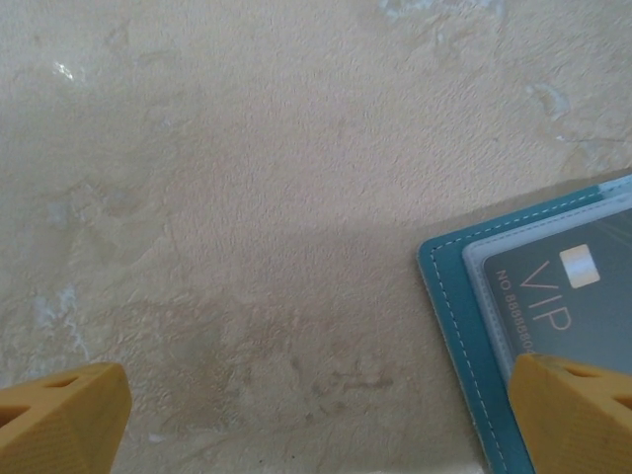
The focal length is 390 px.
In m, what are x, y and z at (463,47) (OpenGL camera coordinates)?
(0.050, 0.062, -0.126)

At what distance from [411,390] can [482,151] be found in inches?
3.06

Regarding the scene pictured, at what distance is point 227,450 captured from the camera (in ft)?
0.379

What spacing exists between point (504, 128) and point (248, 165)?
0.272 ft

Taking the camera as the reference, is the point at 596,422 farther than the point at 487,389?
No

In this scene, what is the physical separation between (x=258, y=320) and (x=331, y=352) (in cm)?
2.4

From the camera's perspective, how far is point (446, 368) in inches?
4.56

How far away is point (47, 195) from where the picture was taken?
12.5 centimetres

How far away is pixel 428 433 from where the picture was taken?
4.49 inches

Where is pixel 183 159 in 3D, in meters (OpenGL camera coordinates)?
(-0.042, 0.024, -0.125)

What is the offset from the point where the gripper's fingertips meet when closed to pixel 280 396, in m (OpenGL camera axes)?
(-0.010, -0.015, -0.023)

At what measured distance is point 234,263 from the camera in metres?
0.121

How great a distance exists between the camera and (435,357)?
4.58 inches

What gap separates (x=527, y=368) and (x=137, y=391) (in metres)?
0.109

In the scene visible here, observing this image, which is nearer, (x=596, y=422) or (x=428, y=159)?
(x=596, y=422)

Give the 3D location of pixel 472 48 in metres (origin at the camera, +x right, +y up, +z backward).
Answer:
(0.053, 0.061, -0.126)

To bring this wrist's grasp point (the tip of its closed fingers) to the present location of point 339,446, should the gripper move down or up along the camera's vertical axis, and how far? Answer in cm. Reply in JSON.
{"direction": "down", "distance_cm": 2.9}

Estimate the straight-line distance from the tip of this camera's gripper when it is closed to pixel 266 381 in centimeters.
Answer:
3.0

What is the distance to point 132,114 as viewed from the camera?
12.7 cm

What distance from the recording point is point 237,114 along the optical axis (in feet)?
0.413

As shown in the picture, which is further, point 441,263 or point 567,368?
point 441,263

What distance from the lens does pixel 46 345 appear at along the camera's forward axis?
0.120 m

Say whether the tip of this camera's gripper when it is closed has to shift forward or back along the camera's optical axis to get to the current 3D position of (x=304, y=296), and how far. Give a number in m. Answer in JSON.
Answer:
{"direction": "forward", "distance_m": 0.026}

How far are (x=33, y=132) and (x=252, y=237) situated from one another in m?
0.083

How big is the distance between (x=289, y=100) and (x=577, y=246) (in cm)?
9.7
